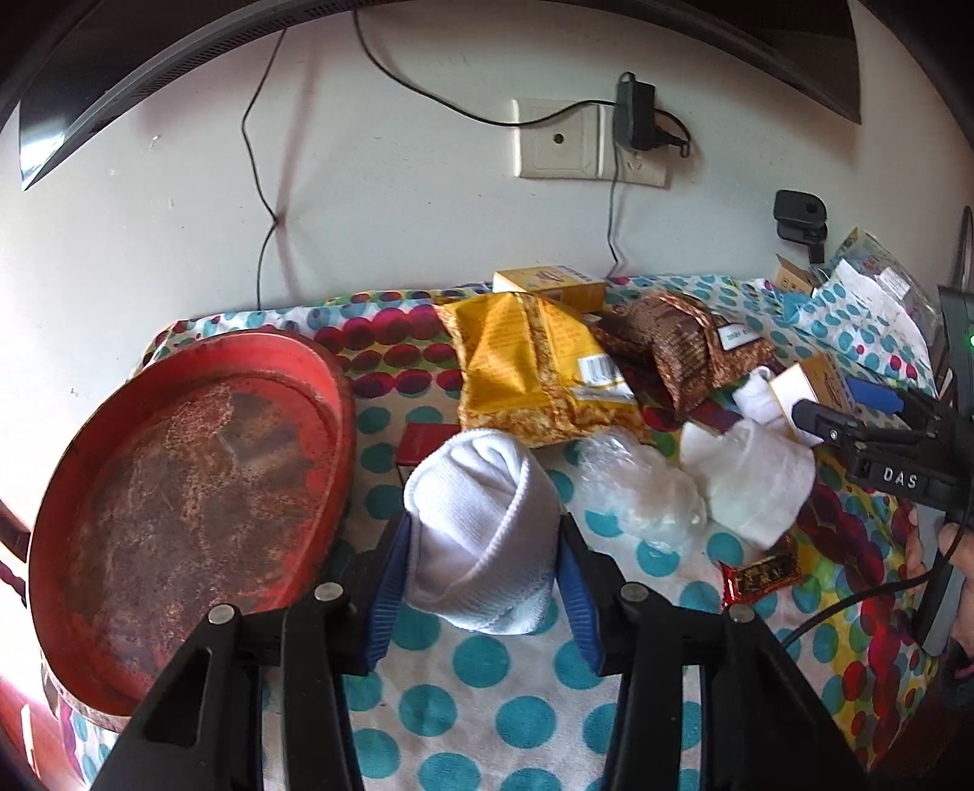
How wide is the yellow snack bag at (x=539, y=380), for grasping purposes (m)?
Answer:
approximately 0.092 m
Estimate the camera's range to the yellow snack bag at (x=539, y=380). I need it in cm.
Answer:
approximately 22.6 cm
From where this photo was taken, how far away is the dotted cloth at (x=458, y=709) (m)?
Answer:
approximately 0.122 m
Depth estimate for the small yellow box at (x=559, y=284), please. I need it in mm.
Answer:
approximately 291 mm
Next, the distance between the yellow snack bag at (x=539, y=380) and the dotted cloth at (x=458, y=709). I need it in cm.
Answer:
approximately 18.5 cm
